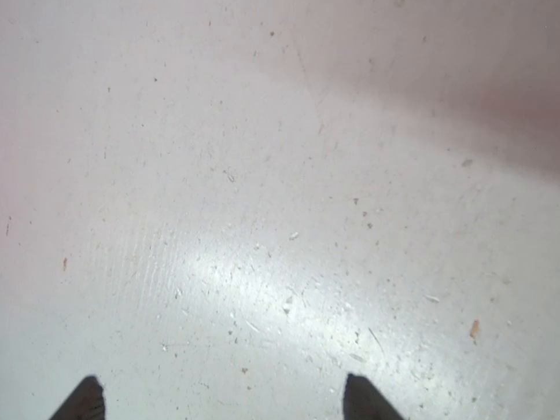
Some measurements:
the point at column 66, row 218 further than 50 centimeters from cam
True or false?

false

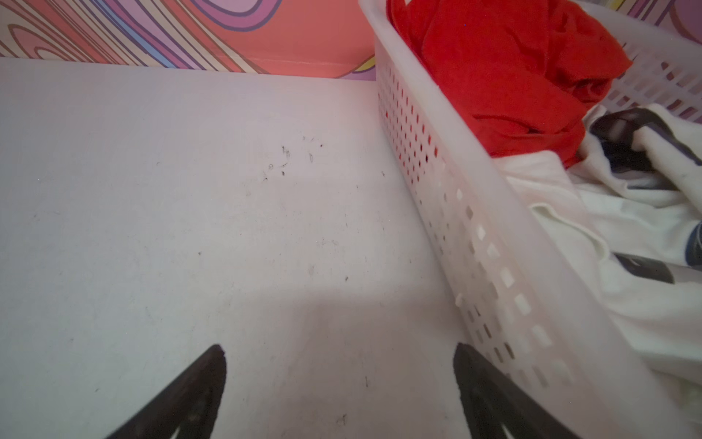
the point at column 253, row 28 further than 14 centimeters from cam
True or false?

true

